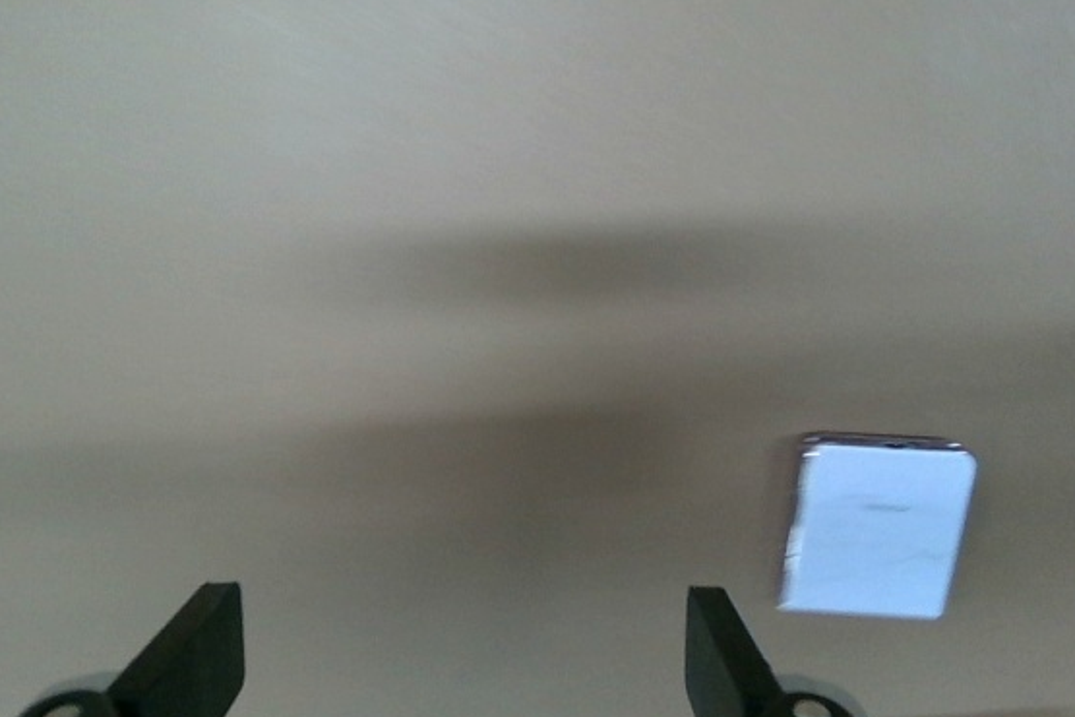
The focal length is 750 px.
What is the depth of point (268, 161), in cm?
30.7
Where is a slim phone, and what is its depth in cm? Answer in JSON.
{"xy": [884, 502], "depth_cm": 33.6}
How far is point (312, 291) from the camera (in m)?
0.32
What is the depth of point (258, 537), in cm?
34.6
